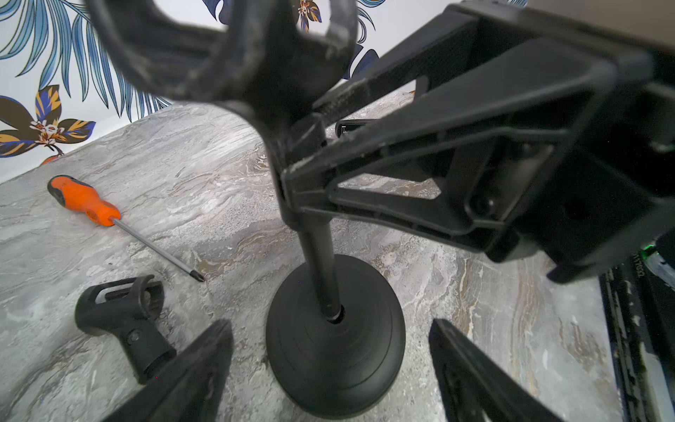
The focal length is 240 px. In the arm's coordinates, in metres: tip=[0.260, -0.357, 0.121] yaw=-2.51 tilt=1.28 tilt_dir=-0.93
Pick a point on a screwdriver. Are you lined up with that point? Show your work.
Screwdriver: pixel (76, 195)
Where the gripper would land if it went straight down: (336, 386)
Offset right in the picture ≈ -0.299 m
Offset up in the picture ≈ 0.167 m
Picture right, in the arm's axes = (cos(yaw), sin(yaw)) = (cos(-2.51), sin(-2.51)) = (-0.807, -0.590)
Picture up, in the arm's axes = (-sin(yaw), cos(yaw)) = (0.590, -0.807)
Move = offset right · picture right + offset up · picture up = -0.299 · (-0.807, -0.590) + 0.167 · (0.590, -0.807) = (0.340, 0.042) m
New position = tip + move = (0.260, -0.357) + (0.340, 0.042) = (0.600, -0.315) m
Distance to move = √(0.340² + 0.042²) = 0.343 m
Lined up (within 0.02 m)? 0.343 ≥ 0.02, so no
